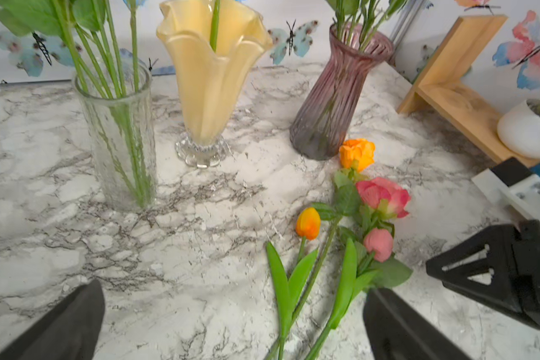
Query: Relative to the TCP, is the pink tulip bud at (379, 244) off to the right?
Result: yes
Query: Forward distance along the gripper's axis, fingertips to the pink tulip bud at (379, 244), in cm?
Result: 22.3
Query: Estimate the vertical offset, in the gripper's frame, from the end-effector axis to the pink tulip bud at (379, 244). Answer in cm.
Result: 20.8 down
